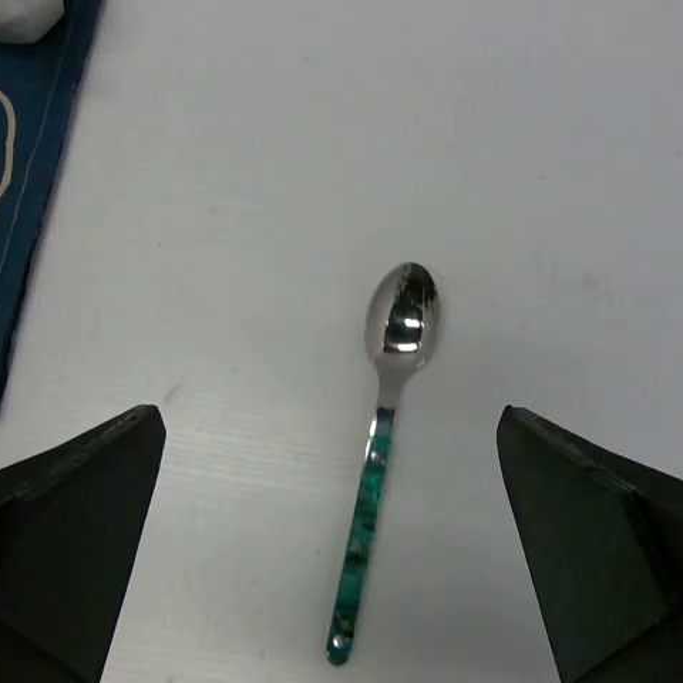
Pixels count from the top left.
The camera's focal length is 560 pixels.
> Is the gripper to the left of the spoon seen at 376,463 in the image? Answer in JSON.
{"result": true}
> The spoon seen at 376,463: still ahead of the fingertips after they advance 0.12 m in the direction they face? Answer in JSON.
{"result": false}
